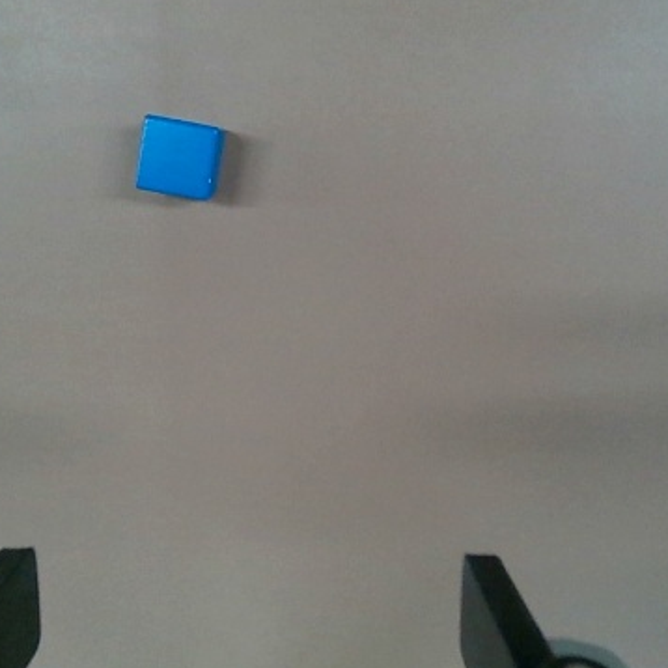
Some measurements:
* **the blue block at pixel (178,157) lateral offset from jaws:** Left: 7.0 cm
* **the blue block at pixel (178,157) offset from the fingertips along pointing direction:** 32.8 cm
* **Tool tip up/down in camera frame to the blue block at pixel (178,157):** Up
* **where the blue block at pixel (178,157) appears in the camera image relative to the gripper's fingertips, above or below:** Above
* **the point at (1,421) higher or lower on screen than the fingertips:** Higher
